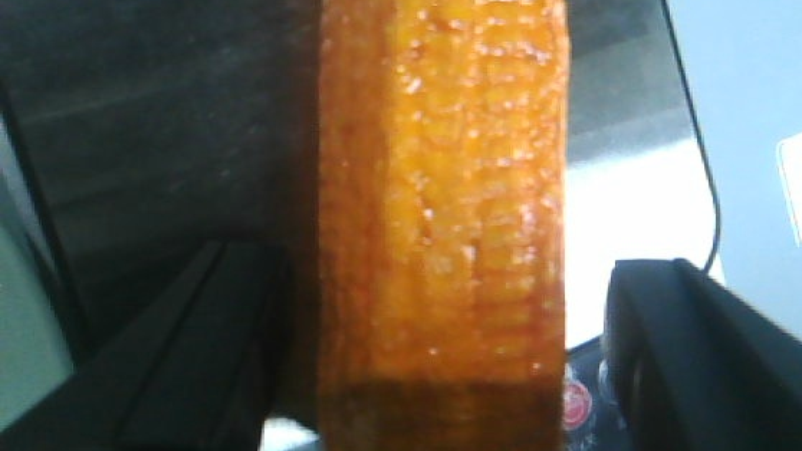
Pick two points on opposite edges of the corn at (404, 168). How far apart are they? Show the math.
Physical size ≈ 3.8 cm
Endpoints: (319, 168), (562, 168)
Size in pixels = 562 - 319 = 243 px
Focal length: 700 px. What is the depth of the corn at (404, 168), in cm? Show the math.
Depth = focal length * physical size / size in pixels = 700 * 3.8 / 243 = 10.9 cm
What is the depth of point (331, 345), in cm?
10.5
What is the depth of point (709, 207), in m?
0.171
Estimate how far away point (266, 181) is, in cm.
13.1
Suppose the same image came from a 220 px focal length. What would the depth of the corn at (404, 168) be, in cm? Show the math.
Depth = focal length * physical size / size in pixels = 220 * 3.8 / 243 = 3.4 cm
